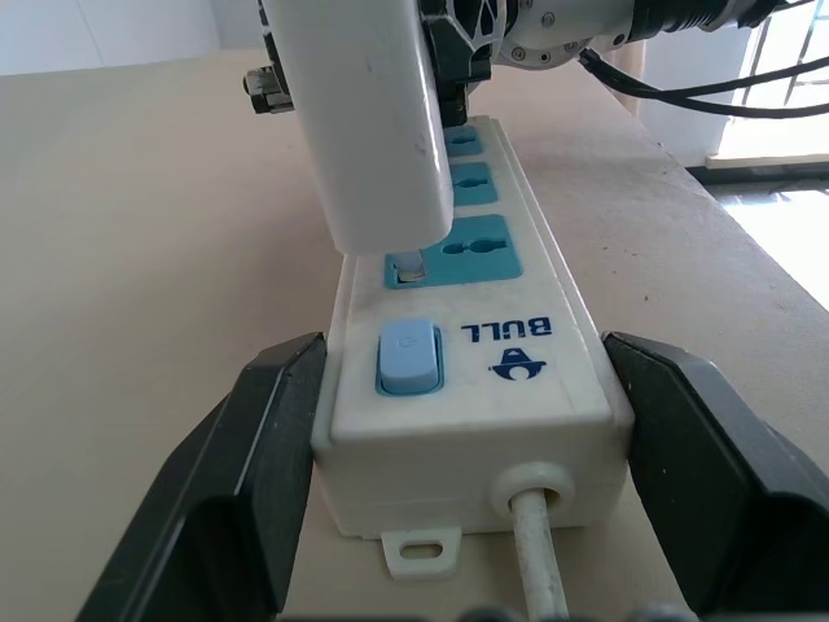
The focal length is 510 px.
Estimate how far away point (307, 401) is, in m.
0.087
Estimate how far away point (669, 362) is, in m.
0.078
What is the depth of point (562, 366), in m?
0.094
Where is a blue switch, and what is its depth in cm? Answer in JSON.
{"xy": [409, 369], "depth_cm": 9.1}
